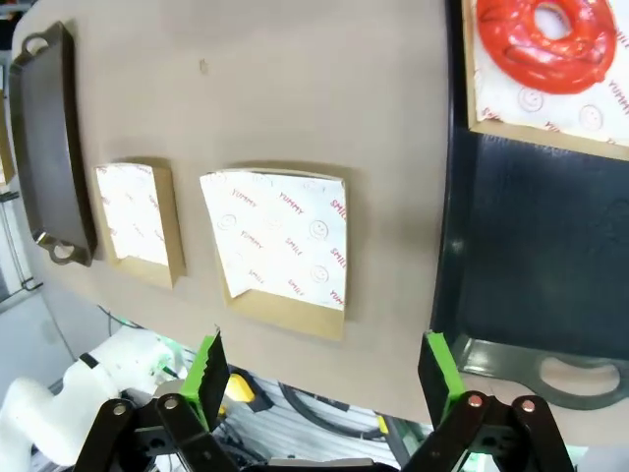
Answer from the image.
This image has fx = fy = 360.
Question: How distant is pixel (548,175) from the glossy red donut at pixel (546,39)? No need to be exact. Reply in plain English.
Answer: Roughly 9cm.

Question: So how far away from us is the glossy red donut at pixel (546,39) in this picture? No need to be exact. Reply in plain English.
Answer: About 15cm from the camera.

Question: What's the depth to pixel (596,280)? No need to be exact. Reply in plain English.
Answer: Looks like 21cm.

